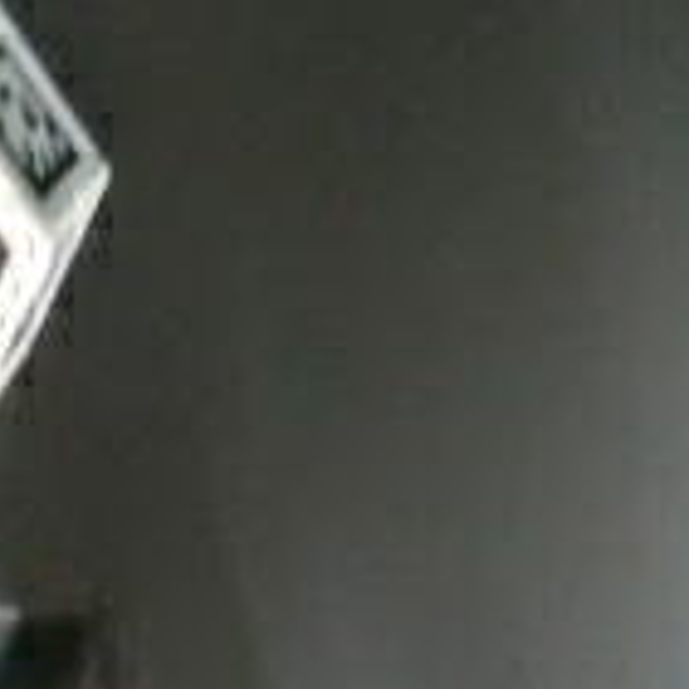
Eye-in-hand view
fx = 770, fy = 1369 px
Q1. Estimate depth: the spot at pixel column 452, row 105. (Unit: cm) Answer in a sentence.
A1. The spot at pixel column 452, row 105 appears at a camera distance of 16 centimetres.

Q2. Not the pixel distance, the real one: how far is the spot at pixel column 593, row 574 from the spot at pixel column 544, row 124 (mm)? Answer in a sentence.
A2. As the crow flies, the spot at pixel column 593, row 574 to the spot at pixel column 544, row 124 is 62 millimetres.

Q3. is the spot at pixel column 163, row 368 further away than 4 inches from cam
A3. Yes

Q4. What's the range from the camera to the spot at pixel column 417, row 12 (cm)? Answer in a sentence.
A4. The z-distance from the camera to the spot at pixel column 417, row 12 is 16 centimetres.

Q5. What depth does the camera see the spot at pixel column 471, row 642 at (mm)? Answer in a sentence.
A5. The depth of the spot at pixel column 471, row 642 is 186 millimetres.

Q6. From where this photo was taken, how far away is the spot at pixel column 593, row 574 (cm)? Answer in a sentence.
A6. From the lens, the spot at pixel column 593, row 574 is about 18 centimetres away.

